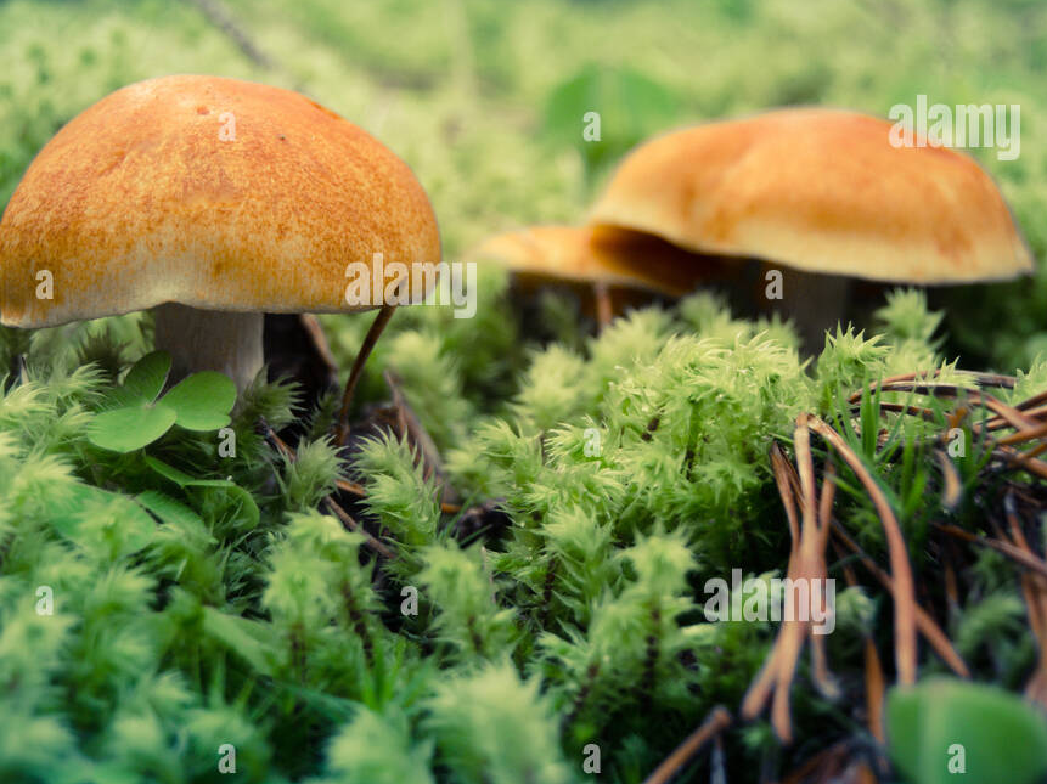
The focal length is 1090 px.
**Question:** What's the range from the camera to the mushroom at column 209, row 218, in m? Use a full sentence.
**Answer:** The mushroom at column 209, row 218 appears at a camera distance of 0.134 m.

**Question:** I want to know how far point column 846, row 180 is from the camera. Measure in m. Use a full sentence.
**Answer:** The picture puts point column 846, row 180 at a depth of 0.173 m.

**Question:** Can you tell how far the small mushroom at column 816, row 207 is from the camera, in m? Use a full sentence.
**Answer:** The z-distance from the camera to the small mushroom at column 816, row 207 is 0.171 m.

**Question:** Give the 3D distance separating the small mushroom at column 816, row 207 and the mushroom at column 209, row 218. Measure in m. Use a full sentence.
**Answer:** The distance separating the small mushroom at column 816, row 207 and the mushroom at column 209, row 218 is roughly 0.096 m.

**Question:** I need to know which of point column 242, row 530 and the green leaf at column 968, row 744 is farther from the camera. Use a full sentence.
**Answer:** Ranking point column 242, row 530 and the green leaf at column 968, row 744 by depth, the farther comes out as point column 242, row 530.

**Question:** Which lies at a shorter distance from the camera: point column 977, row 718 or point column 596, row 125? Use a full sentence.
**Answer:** Of point column 596, row 125 and point column 977, row 718, the one nearer the lens is point column 977, row 718.

